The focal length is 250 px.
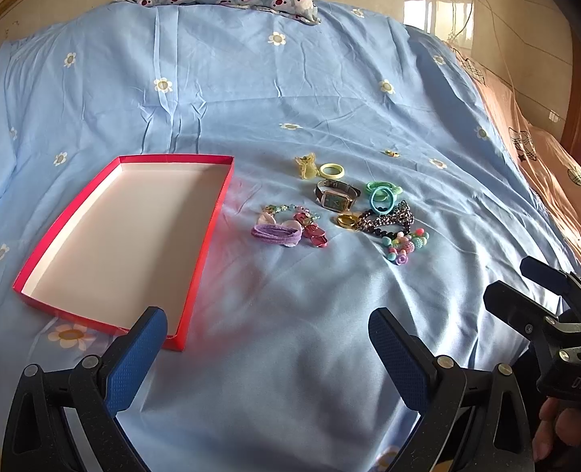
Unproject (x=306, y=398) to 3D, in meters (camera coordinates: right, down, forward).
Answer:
(0.013, 0.108, 0.140)

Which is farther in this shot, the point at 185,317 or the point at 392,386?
the point at 185,317

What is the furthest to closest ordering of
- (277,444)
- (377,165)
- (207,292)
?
(377,165)
(207,292)
(277,444)

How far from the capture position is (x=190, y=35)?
44.0 centimetres

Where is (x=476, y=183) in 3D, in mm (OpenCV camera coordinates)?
(399, -111, 409)

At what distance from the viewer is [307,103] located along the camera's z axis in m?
0.549

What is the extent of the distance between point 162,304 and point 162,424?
0.352ft

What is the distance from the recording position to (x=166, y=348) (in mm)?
161

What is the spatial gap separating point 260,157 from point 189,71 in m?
0.344

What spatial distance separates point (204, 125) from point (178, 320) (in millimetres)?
458

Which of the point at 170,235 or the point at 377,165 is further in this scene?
the point at 377,165

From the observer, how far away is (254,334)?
176mm

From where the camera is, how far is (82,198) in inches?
10.07

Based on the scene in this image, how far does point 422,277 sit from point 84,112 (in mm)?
765

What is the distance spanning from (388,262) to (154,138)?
523 millimetres

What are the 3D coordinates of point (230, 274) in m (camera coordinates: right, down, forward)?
(-0.055, 0.036, 0.224)

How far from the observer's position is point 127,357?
64 millimetres

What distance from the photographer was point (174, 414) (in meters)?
0.122

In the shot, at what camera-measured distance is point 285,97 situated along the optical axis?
546 mm

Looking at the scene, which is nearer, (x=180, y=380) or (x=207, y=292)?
(x=180, y=380)

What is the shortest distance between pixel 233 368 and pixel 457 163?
0.671 metres

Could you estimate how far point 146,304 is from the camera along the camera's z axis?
19.0 cm

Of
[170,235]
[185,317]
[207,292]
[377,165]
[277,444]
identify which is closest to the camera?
[277,444]
